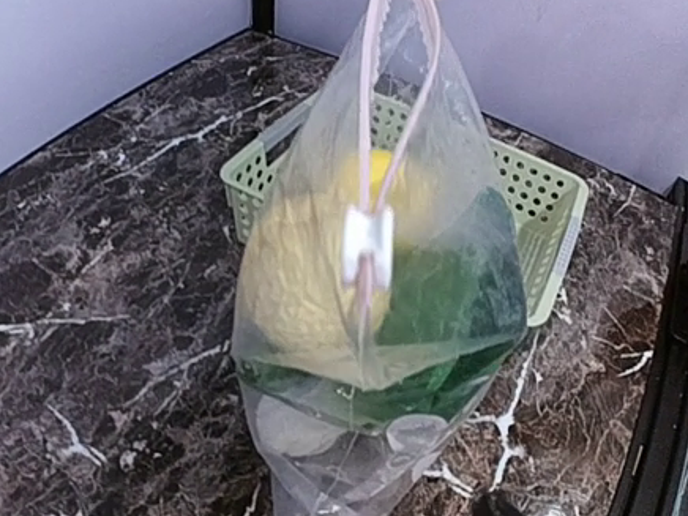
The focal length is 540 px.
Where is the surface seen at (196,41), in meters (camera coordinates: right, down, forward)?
(-0.227, -0.340, 0.782)

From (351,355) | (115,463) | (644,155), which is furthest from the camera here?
(644,155)

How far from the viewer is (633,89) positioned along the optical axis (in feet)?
2.131

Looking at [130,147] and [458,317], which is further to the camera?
[130,147]

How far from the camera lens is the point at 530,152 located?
2.208 feet

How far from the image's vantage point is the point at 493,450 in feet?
1.292

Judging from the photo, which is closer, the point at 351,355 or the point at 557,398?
the point at 351,355

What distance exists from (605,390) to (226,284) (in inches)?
13.92

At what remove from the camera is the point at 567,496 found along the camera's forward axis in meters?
0.369

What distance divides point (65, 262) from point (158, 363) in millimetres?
153

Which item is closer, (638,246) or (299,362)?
(299,362)

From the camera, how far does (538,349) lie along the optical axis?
46.1 cm

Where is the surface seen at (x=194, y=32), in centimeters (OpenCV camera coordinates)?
(-22.7, -35.0, 76.7)

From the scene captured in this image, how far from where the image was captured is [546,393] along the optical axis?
0.430 meters

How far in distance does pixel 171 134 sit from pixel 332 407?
49.3cm

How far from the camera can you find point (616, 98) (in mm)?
671

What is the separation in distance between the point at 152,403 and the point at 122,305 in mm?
103

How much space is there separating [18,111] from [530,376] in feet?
2.067

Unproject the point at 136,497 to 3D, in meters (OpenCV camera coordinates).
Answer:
(-0.143, 0.172, 0.338)

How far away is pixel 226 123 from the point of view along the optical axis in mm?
643

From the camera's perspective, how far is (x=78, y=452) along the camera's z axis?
35.3cm

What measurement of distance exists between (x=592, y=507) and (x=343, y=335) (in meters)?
0.301

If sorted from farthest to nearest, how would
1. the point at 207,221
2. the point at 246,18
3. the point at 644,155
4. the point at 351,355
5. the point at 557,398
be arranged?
the point at 246,18 → the point at 644,155 → the point at 207,221 → the point at 557,398 → the point at 351,355
